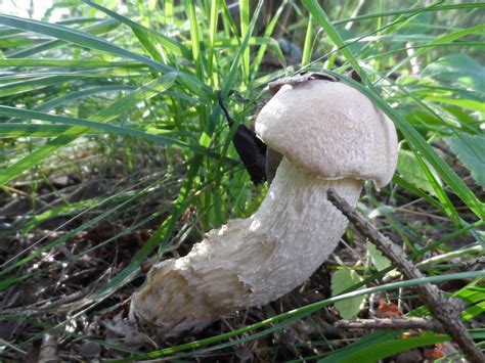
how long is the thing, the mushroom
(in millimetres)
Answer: 138 millimeters.
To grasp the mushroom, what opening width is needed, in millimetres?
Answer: 65 millimeters.
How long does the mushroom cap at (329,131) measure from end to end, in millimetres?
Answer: 60 millimeters.
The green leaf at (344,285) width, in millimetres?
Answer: 16 millimeters.
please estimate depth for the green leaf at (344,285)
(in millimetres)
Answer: 325 millimeters.
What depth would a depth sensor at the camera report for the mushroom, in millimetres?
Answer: 300 millimeters.
